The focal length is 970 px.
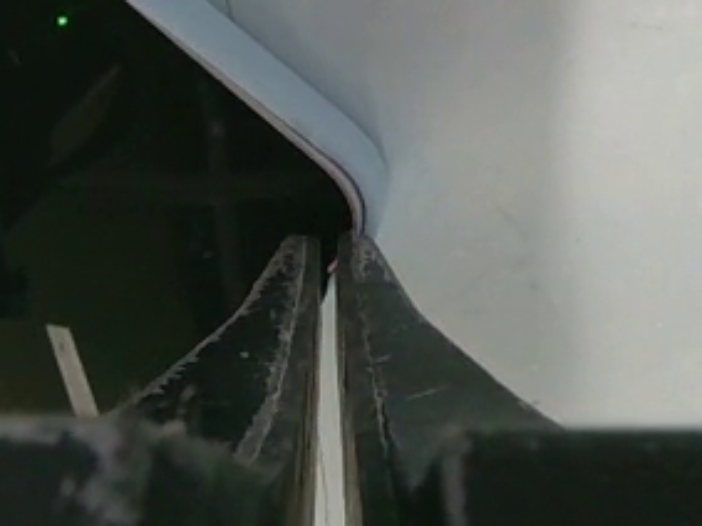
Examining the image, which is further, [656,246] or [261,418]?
[656,246]

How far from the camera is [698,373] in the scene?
6.60 inches

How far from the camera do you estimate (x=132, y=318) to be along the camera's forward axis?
173 millimetres

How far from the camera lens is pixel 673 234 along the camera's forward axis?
0.15 meters

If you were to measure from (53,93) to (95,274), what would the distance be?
0.03 m

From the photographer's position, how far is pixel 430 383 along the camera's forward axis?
0.295 ft

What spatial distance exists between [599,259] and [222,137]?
6.4cm

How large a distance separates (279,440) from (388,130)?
0.276ft

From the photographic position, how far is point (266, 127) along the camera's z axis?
145 mm

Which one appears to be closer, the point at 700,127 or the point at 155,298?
the point at 700,127

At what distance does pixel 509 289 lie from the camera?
0.545 feet

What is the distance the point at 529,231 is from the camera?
159mm

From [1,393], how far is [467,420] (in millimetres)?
135

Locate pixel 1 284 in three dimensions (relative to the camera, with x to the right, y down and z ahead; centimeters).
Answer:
(-6.3, 0.3, 17.5)

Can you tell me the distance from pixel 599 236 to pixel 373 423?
85 millimetres

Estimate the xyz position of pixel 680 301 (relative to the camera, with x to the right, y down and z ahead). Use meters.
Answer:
(0.053, 0.006, 0.160)

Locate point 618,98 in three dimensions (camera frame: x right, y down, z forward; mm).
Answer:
(39, -25, 142)

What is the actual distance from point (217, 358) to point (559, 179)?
7.6 centimetres

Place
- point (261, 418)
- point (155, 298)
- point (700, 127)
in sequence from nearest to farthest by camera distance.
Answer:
point (261, 418), point (700, 127), point (155, 298)

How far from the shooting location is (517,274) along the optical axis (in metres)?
0.16

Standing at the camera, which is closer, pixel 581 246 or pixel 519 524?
pixel 519 524

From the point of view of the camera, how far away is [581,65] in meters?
0.14

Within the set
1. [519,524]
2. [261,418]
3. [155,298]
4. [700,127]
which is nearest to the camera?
[519,524]
